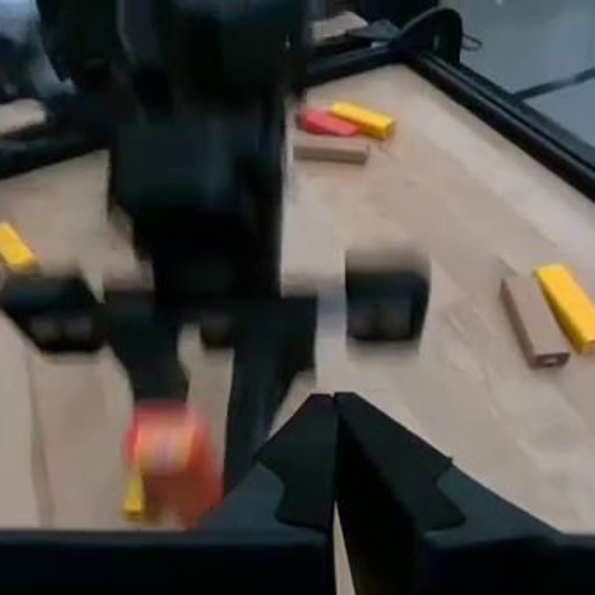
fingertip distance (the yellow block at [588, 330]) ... 33.3 centimetres.
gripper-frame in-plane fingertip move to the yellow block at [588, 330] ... 19.7 centimetres to the right, then 8.7 centimetres down.
